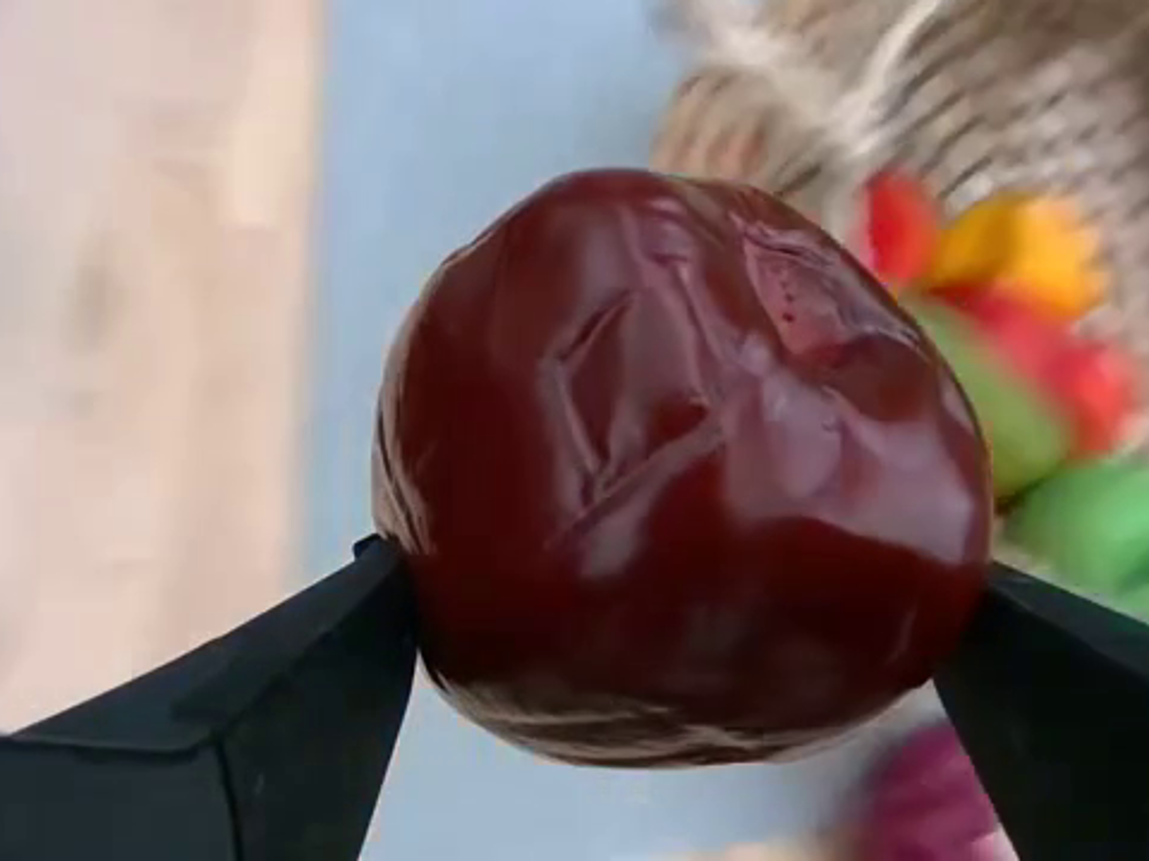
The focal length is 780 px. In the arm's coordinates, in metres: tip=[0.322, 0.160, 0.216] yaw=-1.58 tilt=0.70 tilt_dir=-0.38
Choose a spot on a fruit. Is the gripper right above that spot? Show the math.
Fruit: pixel (429, 596)
Going straight down, the gripper lands at: (682, 567)
Offset right in the image ≈ -0.035 m
Offset up in the image ≈ -0.005 m
Image right, in the arm's axes = (cos(yaw), sin(yaw)) = (cos(-1.58), sin(-1.58)) = (-0.009, -1.000)
Image up, in the arm's axes = (-sin(yaw), cos(yaw)) = (1.000, -0.009)
Move = offset right × image right + offset up × image up = -0.035 × (-0.009, -1.000) + (-0.005) × (1.000, -0.009) = (-0.005, 0.035) m
Target = tip + move = (0.322, 0.160) + (-0.005, 0.035) = (0.317, 0.195) m
Distance to move = √((-0.005)² + 0.035²) = 0.035 m
Lined up (within 0.02 m)? 0.035 ≥ 0.02, so no
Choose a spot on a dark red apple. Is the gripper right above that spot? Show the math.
Dark red apple: pixel (683, 467)
Going straight down, the gripper lands at: (682, 567)
Offset right in the image ≈ -0.013 m
Offset up in the image ≈ 0.005 m
Image right, in the arm's axes = (cos(yaw), sin(yaw)) = (cos(-1.58), sin(-1.58)) = (-0.009, -1.000)
Image up, in the arm's axes = (-sin(yaw), cos(yaw)) = (1.000, -0.009)
Move = offset right × image right + offset up × image up = -0.013 × (-0.009, -1.000) + 0.005 × (1.000, -0.009) = (0.005, 0.013) m
Target = tip + move = (0.322, 0.160) + (0.005, 0.013) = (0.327, 0.173) m
Distance to move = √(0.005² + 0.013²) = 0.014 m
Lined up (within 0.02 m)? 0.014 < 0.02, so yes
